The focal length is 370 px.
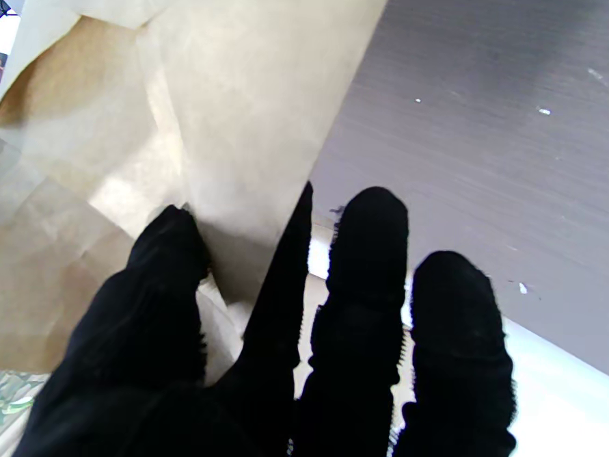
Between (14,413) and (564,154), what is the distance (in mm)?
764

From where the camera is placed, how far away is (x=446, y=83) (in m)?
0.223

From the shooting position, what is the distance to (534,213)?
0.269 metres

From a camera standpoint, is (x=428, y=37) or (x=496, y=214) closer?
(x=428, y=37)

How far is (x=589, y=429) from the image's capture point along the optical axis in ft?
1.305

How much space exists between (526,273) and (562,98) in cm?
18.6

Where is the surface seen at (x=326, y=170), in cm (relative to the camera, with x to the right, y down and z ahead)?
(2.1, -6.2, 41.2)

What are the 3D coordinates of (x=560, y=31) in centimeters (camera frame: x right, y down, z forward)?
(10.1, -7.9, 16.8)

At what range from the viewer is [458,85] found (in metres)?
0.219

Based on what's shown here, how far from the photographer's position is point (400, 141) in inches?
11.38

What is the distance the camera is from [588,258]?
275 millimetres

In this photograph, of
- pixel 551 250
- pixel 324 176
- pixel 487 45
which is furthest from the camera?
pixel 324 176

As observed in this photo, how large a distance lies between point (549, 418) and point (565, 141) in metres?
0.324

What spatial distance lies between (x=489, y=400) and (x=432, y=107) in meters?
0.192

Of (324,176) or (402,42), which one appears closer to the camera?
(402,42)

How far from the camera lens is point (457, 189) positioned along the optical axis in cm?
29.6

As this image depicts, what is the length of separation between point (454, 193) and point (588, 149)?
10.1cm

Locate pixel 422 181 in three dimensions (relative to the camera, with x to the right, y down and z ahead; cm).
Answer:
(9.1, -3.7, 31.7)

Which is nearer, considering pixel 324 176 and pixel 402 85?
pixel 402 85

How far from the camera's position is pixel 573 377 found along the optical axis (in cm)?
41.6

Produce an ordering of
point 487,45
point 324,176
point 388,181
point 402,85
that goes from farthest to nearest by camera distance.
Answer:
point 324,176 > point 388,181 > point 402,85 > point 487,45

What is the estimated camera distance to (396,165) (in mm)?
321

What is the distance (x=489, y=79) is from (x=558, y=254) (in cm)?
15.2
